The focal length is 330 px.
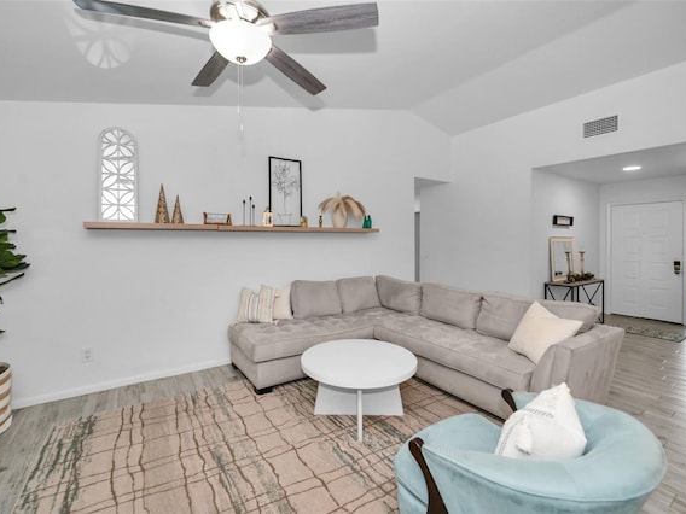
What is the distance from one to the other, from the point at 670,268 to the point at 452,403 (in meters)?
5.07

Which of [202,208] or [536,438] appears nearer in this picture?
[536,438]

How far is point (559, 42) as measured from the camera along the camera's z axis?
10.4ft

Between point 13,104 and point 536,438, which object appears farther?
point 13,104

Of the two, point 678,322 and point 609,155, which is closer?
point 609,155

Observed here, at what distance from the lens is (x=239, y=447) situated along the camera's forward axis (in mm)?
2108

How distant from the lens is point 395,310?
13.0 ft

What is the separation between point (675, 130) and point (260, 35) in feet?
13.3

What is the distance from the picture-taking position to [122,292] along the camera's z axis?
9.82 feet

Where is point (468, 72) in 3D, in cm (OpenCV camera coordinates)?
(131, -195, 358)

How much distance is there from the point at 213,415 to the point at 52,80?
9.12ft

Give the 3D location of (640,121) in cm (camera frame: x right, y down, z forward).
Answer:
(309, -142, 358)

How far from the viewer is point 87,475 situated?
1.83 metres

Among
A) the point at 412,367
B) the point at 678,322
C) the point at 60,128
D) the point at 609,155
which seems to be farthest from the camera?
the point at 678,322

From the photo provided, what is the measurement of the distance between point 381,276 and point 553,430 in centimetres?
333

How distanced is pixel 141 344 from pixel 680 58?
5.74 metres

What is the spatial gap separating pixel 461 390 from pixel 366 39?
9.37 ft

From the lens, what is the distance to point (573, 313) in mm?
2570

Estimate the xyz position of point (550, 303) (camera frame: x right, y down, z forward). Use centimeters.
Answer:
(167, 38, 275)

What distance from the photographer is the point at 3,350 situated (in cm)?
258

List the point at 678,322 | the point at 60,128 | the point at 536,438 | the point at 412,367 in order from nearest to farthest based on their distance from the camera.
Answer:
1. the point at 536,438
2. the point at 412,367
3. the point at 60,128
4. the point at 678,322

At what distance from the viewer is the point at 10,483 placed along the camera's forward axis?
177 centimetres

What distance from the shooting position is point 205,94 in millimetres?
3106
